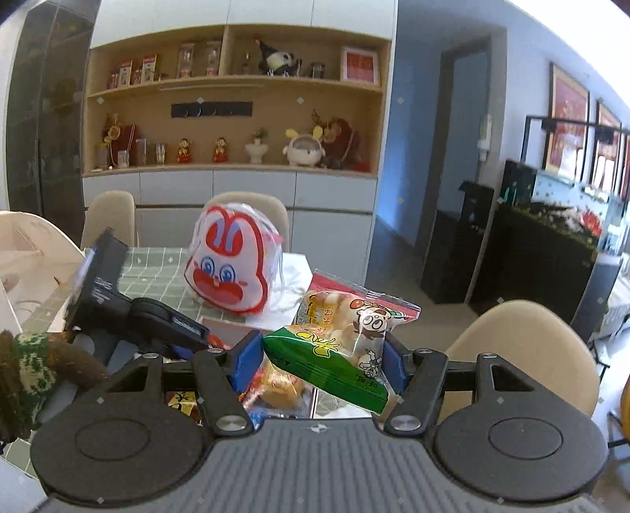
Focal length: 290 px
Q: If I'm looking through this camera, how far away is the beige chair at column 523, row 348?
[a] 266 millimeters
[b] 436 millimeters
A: b
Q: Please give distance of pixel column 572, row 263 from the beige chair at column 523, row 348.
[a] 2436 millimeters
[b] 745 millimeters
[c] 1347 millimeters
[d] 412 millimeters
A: c
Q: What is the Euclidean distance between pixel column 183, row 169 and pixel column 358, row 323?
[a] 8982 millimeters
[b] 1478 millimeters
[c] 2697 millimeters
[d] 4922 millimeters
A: b
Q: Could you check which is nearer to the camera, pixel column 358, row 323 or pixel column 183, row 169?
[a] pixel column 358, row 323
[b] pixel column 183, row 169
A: a
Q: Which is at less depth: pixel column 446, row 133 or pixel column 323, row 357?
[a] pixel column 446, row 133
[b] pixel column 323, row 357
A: b
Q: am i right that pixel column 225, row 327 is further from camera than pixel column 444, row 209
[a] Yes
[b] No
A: b
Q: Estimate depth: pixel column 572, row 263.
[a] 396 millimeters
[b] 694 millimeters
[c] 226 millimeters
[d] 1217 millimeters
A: d
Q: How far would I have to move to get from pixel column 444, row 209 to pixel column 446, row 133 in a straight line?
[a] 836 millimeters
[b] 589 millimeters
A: a
